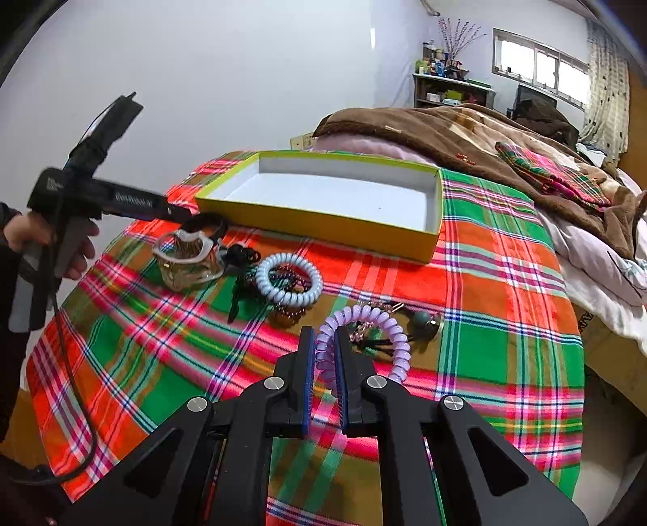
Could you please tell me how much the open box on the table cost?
I'm sorry, but I can't tell its price from a photo.

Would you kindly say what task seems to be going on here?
It looks like small accessories on the table are being picked up, perhaps to be tidied into a container.

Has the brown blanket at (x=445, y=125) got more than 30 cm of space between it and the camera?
yes

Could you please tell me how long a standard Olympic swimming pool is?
It is 50 metres long.

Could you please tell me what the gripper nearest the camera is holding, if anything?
It doesn't seem to be holding anything, as its jaws are open around a purple coil.

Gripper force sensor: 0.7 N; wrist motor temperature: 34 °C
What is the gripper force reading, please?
It is 0.7 N.

